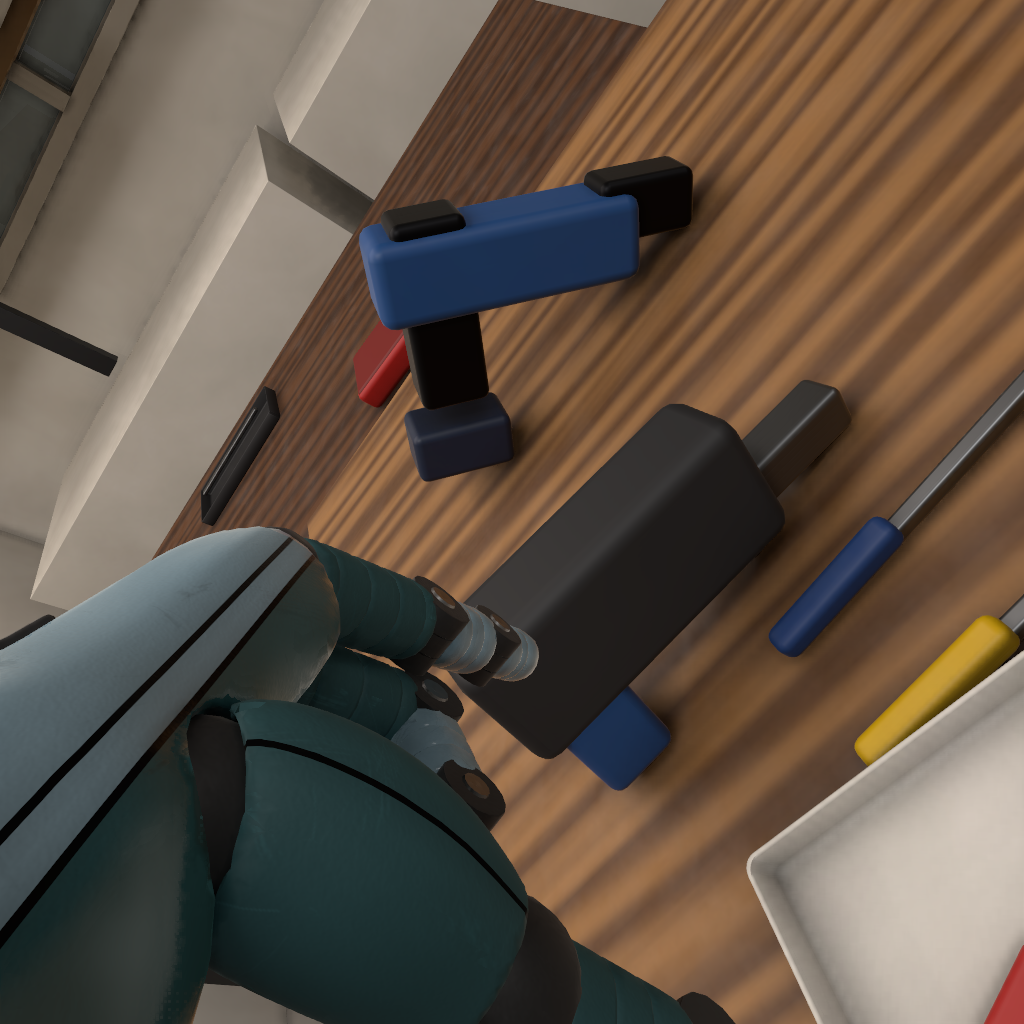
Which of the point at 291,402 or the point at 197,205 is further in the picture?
the point at 197,205

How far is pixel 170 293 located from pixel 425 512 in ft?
6.813

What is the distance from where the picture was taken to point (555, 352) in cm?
78.9

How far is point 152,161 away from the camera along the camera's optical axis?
8.373 feet

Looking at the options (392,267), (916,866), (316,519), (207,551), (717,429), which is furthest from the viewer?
(316,519)

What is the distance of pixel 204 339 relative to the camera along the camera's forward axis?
2.149 meters

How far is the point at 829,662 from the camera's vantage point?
0.446 metres

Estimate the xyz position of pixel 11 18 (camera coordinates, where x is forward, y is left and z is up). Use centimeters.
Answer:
(220.5, 132.3, 130.5)

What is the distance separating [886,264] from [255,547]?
1.687ft

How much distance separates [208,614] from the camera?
0.296ft

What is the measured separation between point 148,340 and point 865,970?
263.7 cm

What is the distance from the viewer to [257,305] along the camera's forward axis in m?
2.139

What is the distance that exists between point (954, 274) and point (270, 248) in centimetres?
187.9

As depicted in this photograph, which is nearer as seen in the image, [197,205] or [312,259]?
[312,259]

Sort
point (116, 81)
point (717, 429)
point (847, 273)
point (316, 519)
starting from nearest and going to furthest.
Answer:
point (717, 429) < point (847, 273) < point (316, 519) < point (116, 81)

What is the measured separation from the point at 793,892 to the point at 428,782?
0.391 m

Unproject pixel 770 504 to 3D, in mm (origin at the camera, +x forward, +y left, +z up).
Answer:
(464, -144, 4)

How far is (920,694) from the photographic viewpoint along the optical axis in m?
0.382

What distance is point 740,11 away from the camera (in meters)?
0.764

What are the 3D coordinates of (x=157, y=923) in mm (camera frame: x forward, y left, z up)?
(62, 27, -31)

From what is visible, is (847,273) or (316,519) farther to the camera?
(316,519)

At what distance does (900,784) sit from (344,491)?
0.797 m

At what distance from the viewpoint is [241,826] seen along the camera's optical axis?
0.073 meters
